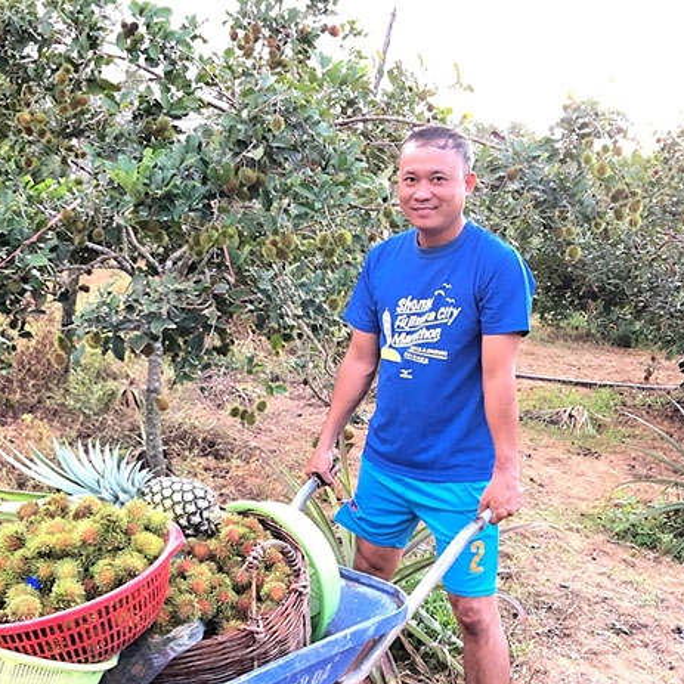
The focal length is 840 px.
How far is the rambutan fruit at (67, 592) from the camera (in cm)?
148.8
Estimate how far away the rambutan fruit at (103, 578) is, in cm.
151.3
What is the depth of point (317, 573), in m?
1.99
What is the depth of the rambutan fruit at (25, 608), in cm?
144.6
